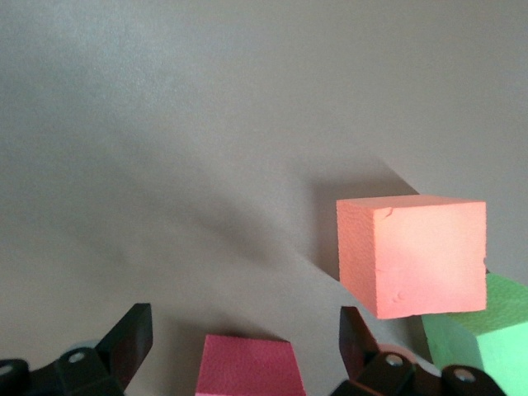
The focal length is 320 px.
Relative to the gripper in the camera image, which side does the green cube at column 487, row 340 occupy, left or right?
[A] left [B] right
B
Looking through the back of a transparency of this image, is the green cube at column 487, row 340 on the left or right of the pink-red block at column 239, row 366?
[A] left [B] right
A
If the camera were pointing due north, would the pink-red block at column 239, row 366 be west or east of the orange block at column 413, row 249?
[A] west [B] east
A
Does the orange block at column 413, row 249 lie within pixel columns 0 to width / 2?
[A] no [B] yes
A
